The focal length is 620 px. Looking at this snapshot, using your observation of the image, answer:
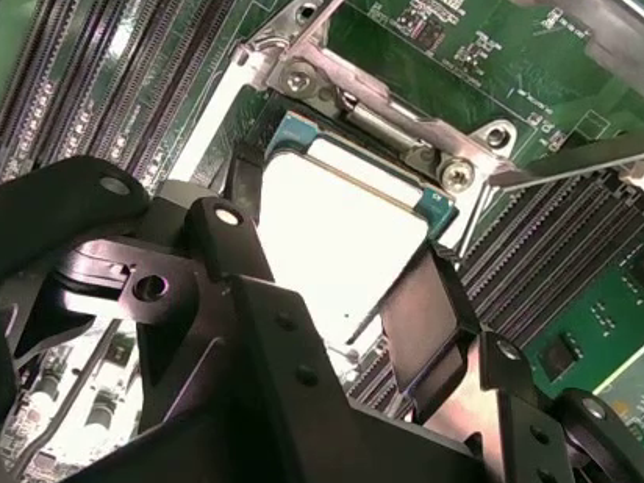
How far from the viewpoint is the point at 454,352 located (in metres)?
0.128

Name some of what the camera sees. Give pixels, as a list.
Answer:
- cover (543,11)

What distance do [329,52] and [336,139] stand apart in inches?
0.77

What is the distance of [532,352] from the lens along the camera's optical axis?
0.180m

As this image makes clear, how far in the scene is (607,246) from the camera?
0.171 m

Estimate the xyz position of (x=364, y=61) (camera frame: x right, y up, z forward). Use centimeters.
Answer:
(1.0, 4.2, 14.6)

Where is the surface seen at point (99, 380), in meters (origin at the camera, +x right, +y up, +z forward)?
(-0.067, -0.042, 0.181)

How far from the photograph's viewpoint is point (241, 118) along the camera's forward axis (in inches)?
5.91

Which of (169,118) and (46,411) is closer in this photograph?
(169,118)

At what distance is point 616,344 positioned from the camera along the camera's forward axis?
0.157m

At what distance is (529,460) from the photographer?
0.298ft

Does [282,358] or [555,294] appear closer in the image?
[282,358]

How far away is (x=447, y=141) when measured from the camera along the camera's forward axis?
0.152 m

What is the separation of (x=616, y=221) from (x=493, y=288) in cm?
3.6

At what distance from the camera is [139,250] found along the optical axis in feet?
0.339

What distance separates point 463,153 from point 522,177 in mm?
15

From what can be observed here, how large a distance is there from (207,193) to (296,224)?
0.024 meters
